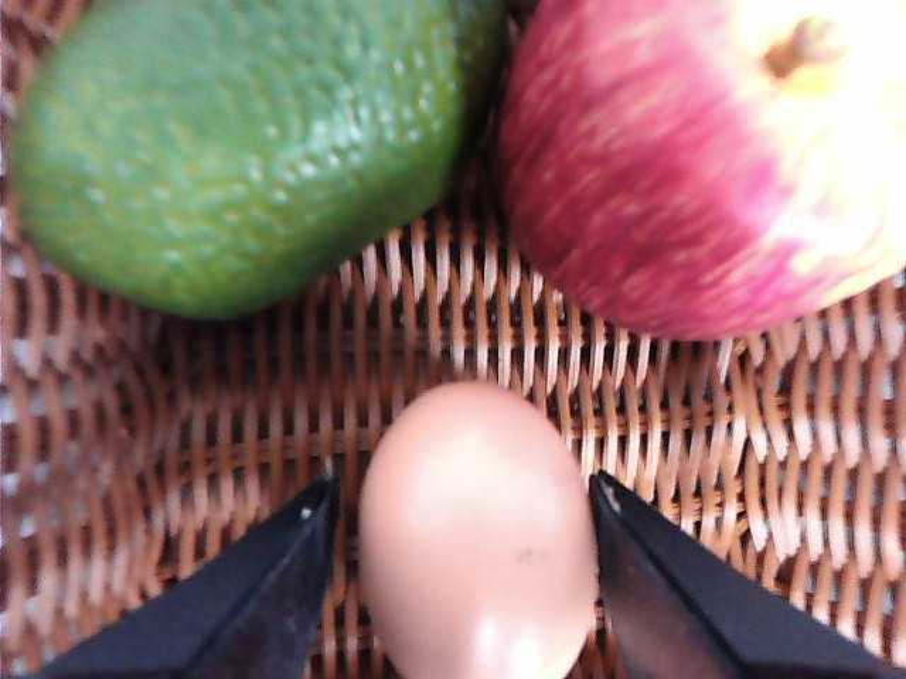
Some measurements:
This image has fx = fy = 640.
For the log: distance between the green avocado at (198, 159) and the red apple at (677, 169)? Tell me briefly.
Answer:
Close to 6.2cm.
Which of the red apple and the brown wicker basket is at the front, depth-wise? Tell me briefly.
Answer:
Looks like the red apple.
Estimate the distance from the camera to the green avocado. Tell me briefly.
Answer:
Close to 8.5cm.
